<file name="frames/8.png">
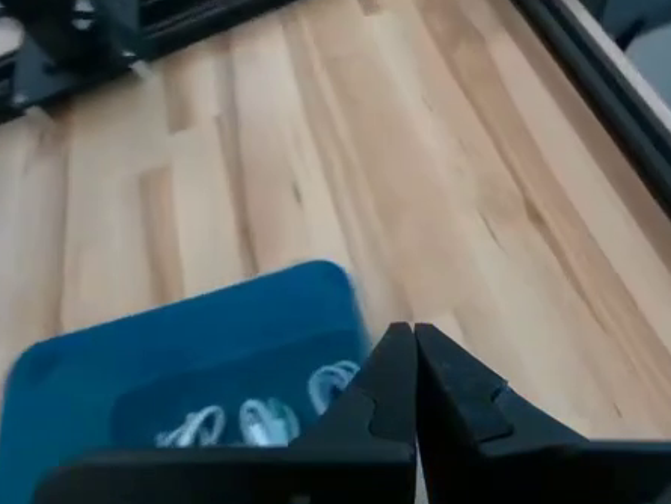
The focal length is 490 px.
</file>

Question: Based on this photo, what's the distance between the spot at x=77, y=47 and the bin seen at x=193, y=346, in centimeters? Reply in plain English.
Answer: The spot at x=77, y=47 and the bin seen at x=193, y=346 are 32.7 cm apart.

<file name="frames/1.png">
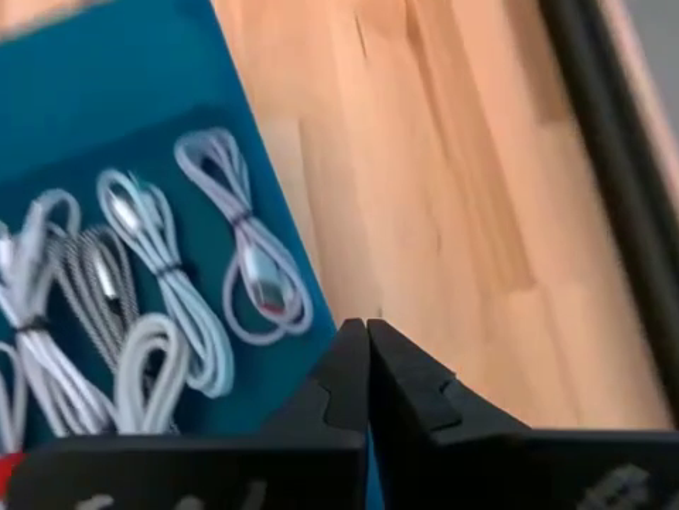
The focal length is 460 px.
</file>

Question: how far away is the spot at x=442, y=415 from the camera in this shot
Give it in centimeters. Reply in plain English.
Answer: The spot at x=442, y=415 has a depth from the camera of 6.3 cm.

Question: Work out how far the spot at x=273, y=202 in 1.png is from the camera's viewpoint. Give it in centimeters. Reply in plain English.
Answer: The distance from the camera to the spot at x=273, y=202 in 1.png is 20.6 cm.

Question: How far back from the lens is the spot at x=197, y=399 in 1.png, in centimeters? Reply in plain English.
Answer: In camera coordinates, the spot at x=197, y=399 in 1.png has a depth of 19.4 cm.

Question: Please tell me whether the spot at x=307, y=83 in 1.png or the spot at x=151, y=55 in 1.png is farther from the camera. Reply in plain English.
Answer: Of the spot at x=307, y=83 in 1.png and the spot at x=151, y=55 in 1.png, the one farther from the camera is the spot at x=307, y=83 in 1.png.

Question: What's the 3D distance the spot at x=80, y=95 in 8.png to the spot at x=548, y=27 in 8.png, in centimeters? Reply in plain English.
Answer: As the crow flies, the spot at x=80, y=95 in 8.png to the spot at x=548, y=27 in 8.png is 40.9 cm.

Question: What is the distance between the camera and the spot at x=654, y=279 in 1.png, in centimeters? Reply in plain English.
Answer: The spot at x=654, y=279 in 1.png is at a depth of 19.9 cm.

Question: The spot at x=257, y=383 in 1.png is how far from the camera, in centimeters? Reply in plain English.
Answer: From the lens, the spot at x=257, y=383 in 1.png is about 19.6 cm away.

